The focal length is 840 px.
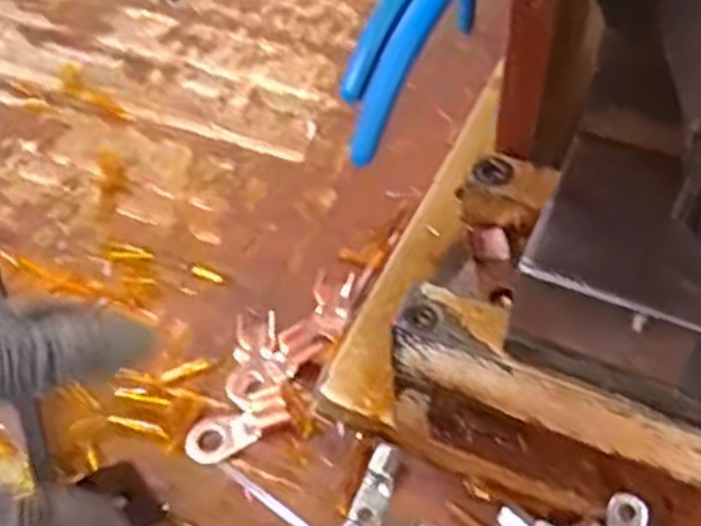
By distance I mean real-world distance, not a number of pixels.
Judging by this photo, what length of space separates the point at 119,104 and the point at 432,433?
0.266 m

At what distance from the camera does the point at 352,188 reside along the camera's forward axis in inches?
16.49

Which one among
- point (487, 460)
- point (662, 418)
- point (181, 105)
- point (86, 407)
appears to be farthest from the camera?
point (181, 105)

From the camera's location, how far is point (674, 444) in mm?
245

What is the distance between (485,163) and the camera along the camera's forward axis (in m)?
0.308

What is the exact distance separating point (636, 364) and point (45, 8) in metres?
0.439

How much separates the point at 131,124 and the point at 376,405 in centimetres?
22.3

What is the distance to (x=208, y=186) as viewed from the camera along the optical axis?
0.424 meters

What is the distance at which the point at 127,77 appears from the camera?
47.7cm

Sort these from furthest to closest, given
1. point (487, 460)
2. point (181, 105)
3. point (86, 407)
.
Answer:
point (181, 105) > point (86, 407) > point (487, 460)

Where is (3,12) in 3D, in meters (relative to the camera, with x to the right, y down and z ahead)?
(-0.218, -0.157, 0.521)

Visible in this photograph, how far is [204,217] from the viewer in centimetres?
40.9

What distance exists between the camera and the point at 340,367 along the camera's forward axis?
1.098 feet

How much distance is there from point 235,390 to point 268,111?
17.3cm

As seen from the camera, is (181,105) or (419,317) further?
(181,105)

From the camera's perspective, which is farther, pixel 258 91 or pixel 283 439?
pixel 258 91

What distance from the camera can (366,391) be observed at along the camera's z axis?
1.071ft

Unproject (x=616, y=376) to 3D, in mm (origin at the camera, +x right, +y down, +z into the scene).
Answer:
(76, 33, 241)

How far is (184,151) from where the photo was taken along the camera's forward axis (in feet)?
1.448

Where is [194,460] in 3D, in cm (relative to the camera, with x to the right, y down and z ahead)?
(-6.1, 7.8, 33.1)

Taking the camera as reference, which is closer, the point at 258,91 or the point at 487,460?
the point at 487,460

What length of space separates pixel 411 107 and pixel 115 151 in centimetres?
15.9

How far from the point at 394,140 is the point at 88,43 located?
20.1 cm
